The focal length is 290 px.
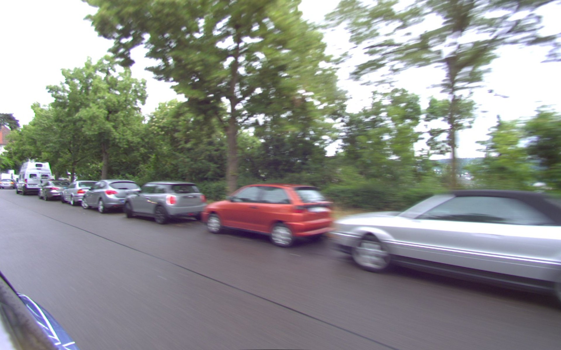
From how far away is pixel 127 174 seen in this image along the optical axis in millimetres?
29383

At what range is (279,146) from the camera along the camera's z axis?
1624 centimetres

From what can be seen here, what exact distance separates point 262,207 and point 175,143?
1741cm

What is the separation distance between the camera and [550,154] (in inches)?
384

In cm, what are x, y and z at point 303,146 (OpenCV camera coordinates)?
(163, -160, 1722)

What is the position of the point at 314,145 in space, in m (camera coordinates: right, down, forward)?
(2.15, -1.54, 16.24)

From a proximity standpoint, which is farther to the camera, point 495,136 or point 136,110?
point 136,110

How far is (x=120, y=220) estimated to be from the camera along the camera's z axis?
10.5 m

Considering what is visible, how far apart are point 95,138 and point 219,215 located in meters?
15.5

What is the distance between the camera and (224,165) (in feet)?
65.6

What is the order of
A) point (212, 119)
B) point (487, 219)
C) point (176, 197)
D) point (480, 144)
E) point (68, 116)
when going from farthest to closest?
1. point (68, 116)
2. point (480, 144)
3. point (212, 119)
4. point (176, 197)
5. point (487, 219)

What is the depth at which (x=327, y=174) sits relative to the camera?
15.1 meters

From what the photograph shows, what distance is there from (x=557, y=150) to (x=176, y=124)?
19525mm

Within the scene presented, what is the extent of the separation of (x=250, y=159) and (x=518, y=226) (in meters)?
14.6

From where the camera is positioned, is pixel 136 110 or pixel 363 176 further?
pixel 136 110

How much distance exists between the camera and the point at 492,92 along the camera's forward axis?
24.1 ft

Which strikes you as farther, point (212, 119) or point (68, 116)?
point (68, 116)

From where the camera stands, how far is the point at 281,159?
16165mm

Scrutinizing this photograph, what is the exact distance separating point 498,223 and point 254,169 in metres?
14.2

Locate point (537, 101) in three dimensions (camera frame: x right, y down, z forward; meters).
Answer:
(9.23, -2.49, 10.30)

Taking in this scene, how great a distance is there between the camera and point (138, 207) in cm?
1069

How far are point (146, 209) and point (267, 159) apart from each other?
27.4 ft

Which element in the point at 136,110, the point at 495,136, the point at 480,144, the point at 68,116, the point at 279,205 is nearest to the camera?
the point at 279,205
